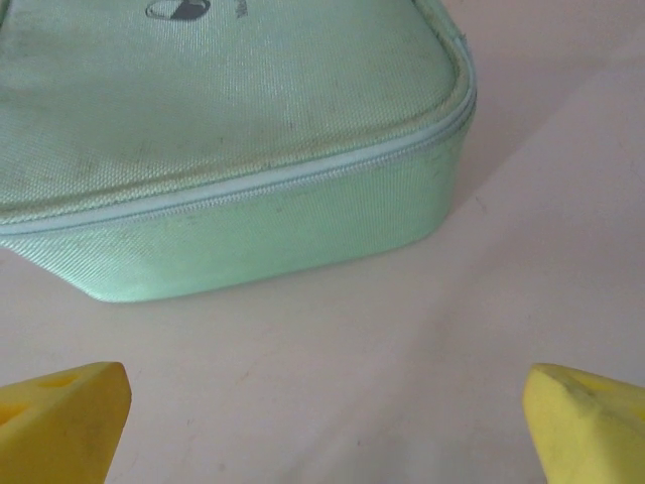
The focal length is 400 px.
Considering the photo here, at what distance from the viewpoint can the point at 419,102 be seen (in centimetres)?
14.7

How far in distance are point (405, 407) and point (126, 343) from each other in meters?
0.15

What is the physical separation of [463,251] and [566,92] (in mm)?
145

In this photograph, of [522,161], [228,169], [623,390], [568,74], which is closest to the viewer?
[623,390]

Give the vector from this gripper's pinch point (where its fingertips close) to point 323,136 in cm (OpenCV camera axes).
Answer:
(0.0, -7.2, 5.1)

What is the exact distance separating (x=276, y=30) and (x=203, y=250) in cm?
10.8

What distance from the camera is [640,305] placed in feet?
0.62

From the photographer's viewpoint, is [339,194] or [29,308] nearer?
[339,194]

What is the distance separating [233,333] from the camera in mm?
204

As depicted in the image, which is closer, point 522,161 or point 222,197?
point 222,197

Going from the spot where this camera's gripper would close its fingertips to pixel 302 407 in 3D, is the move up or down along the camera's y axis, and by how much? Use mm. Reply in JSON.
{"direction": "down", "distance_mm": 43}

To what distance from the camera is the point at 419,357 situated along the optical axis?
0.613 feet

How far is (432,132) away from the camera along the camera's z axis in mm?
147

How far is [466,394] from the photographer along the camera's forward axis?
17.6 cm

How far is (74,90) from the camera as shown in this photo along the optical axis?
0.18 metres

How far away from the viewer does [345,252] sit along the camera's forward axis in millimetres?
205

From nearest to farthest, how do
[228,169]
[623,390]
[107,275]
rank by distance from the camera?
[623,390] → [228,169] → [107,275]

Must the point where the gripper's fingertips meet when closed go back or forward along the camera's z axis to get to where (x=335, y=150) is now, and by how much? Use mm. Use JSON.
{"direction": "forward", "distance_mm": 49}

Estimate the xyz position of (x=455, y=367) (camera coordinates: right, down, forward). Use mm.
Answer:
(62, 58, 183)

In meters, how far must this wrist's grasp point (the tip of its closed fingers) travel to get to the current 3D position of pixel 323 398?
0.10

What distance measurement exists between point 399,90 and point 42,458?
0.489 ft

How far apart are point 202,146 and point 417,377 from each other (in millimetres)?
137

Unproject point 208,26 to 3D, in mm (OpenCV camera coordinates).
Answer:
(-55, -106, 193)

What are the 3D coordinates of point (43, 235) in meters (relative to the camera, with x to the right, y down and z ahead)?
(-0.107, -0.003, 0.152)

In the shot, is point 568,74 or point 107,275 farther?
point 568,74

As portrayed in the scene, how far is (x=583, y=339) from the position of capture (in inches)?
7.19

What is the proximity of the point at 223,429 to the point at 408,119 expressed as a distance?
0.16 meters
